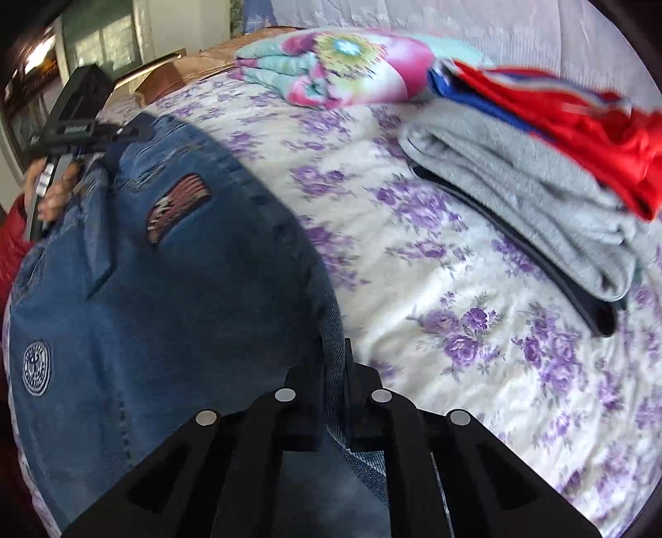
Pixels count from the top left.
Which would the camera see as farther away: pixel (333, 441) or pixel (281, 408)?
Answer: Pixel (333, 441), it's more distant.
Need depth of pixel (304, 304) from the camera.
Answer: Somewhere near 13.0 cm.
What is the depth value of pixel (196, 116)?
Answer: About 29.7 cm from the camera.
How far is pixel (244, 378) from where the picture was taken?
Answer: Somewhere near 11.1 cm.
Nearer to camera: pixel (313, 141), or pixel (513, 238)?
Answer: Pixel (513, 238) sits closer.
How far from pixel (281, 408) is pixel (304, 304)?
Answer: The distance is about 6.8 cm.
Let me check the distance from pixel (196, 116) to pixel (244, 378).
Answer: 40.0 cm or so.
